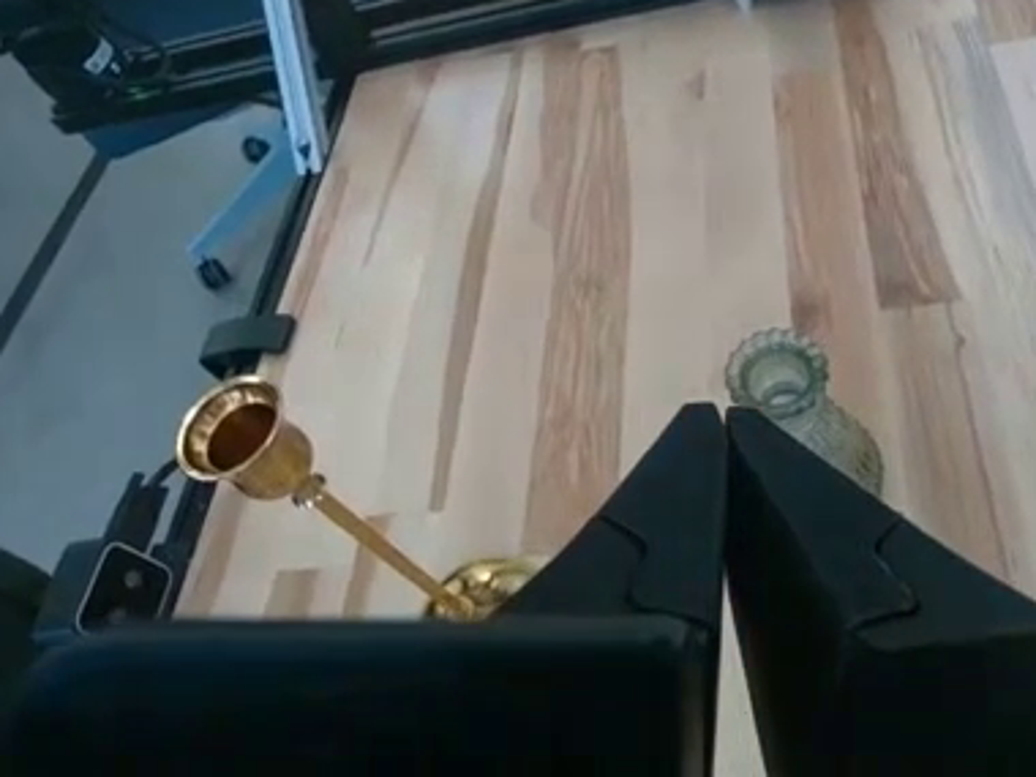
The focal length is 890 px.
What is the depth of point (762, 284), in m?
0.469
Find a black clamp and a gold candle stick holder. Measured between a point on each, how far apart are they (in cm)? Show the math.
Black clamp: at (252, 336), depth ≈ 53.8 cm
Gold candle stick holder: at (241, 440), depth ≈ 25.6 cm
Offset in the image plane ≈ 12.1 cm
Depth offset = 53.8 - 25.6 = 28.2 cm
Total distance = √(offset in the image plane² + depth offset²) = √(12.1² + 28.2²) = 30.7 cm
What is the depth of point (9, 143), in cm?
246.5
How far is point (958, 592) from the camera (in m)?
0.061
